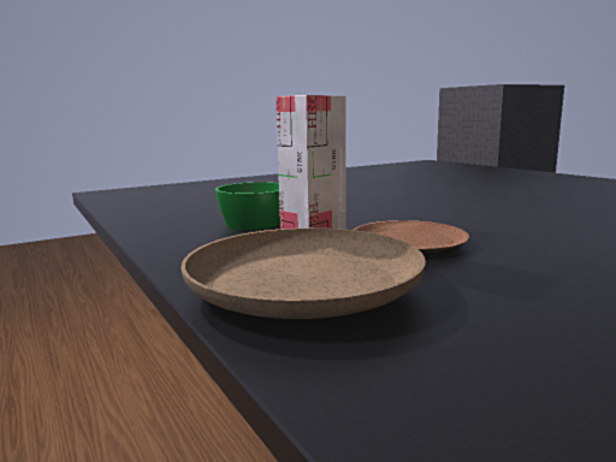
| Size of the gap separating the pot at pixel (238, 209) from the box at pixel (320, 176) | 76 millimetres |
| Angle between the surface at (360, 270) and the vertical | 90 deg |
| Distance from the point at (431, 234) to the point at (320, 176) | 197 millimetres |
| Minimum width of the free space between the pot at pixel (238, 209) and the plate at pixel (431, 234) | 135 millimetres |
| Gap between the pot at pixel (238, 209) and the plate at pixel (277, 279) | 136 millimetres |
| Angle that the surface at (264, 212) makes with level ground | 75 deg |
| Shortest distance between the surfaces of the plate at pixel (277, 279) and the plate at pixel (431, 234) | 23 millimetres |
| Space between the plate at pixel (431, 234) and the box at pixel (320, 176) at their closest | 8 millimetres |
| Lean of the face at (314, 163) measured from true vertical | 0 deg |
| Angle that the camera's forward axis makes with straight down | 76 deg |
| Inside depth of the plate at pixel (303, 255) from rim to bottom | 27 millimetres |
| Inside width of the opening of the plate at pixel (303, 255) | 242 millimetres |
